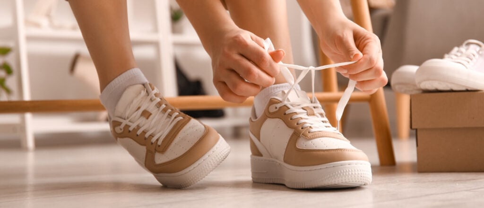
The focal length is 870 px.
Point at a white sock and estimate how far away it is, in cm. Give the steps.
Pixel: (120, 88)
Endpoints: (102, 104), (140, 69)
Apparent size = sqrt((140 - 102)^2 + (104 - 69)^2) = 52 px
Actual size ≈ 8.5 cm
Distance = focal length * actual size / apparent size = 870 * 8.5 / 52 = 142.2 cm
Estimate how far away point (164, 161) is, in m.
1.398
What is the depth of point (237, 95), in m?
1.299
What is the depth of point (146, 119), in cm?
142.9
